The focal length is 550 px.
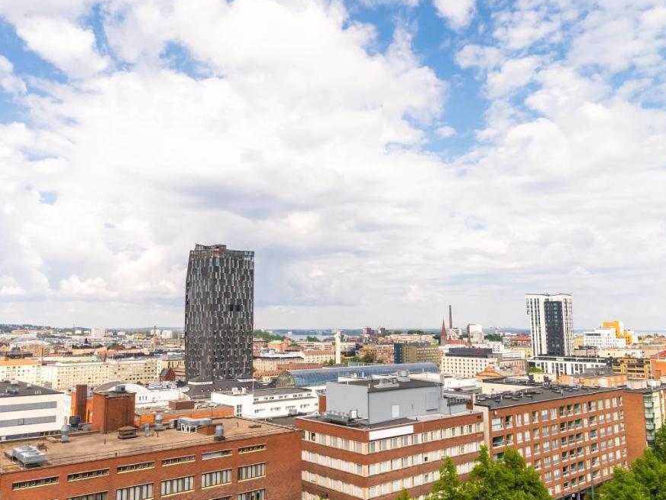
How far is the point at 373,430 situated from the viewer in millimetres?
67520

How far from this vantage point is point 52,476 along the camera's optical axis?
47.8 meters

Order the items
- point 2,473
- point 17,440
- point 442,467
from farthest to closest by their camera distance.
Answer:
point 442,467 > point 17,440 > point 2,473

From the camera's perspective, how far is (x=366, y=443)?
219 feet

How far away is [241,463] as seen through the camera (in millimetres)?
61229

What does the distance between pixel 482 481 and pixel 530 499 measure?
7.51 meters

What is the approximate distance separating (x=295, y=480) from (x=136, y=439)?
19.7 meters

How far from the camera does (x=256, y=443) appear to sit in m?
63.1

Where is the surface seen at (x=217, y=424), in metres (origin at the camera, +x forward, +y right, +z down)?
(68.05, -14.62, 22.12)

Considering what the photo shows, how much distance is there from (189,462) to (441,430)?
118 ft

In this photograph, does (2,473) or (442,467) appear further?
(442,467)

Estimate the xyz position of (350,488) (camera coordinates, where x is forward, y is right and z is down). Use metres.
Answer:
(67.99, 2.11, 29.77)

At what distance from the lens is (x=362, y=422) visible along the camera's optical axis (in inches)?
2873

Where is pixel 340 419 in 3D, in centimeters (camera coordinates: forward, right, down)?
(7356, 85, 2292)

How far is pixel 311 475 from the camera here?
242ft

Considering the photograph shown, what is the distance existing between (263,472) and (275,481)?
2.29m

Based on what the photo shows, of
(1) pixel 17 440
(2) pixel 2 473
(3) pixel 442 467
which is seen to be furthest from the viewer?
(3) pixel 442 467

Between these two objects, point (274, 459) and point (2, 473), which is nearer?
point (2, 473)

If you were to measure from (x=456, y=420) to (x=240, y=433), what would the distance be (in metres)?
31.7

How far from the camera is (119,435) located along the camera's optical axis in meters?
62.2

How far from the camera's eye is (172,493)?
5520cm

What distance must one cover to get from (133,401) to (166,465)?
50.8ft

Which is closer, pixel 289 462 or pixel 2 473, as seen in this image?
pixel 2 473
